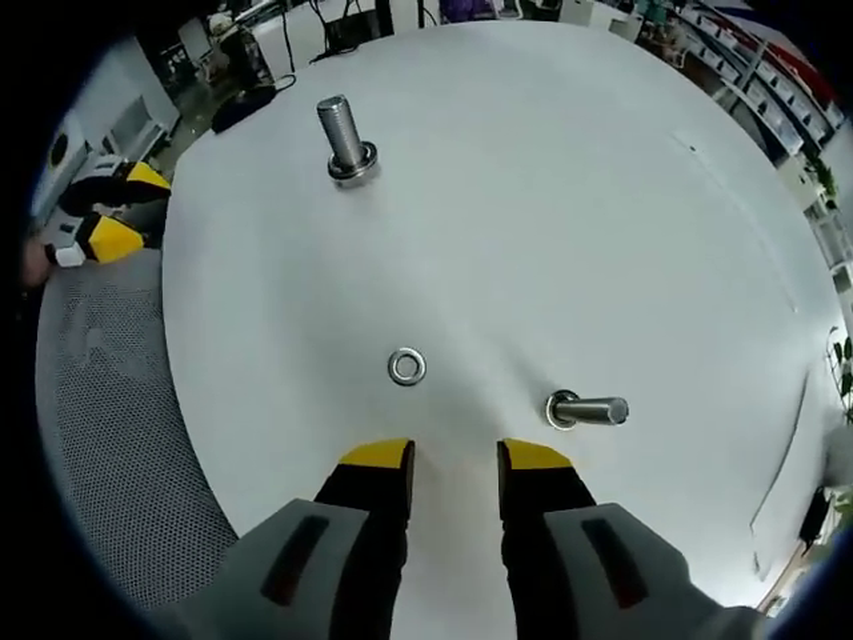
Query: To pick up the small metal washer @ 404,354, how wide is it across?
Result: Approximately 0.8 in.
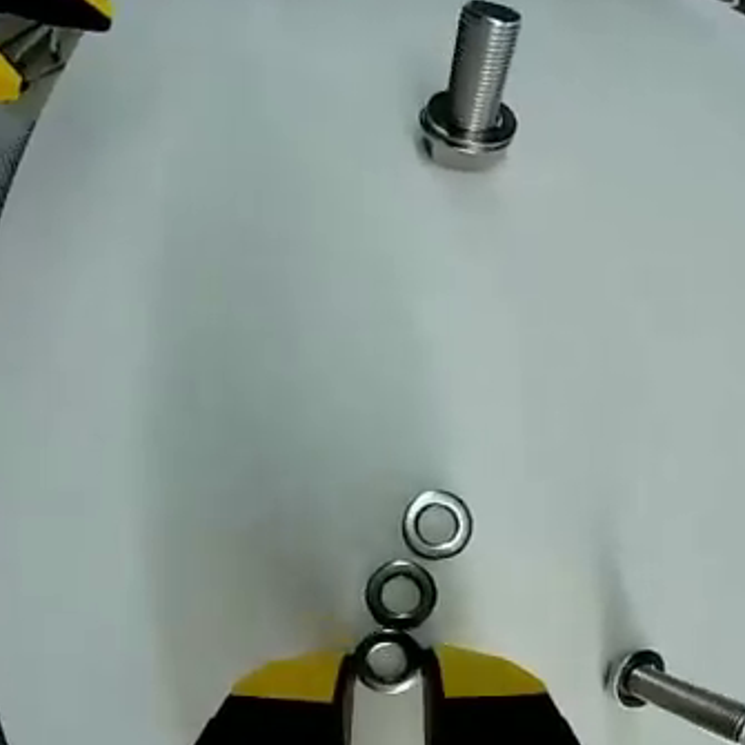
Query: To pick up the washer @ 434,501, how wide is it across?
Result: Approximately 0.7 in.
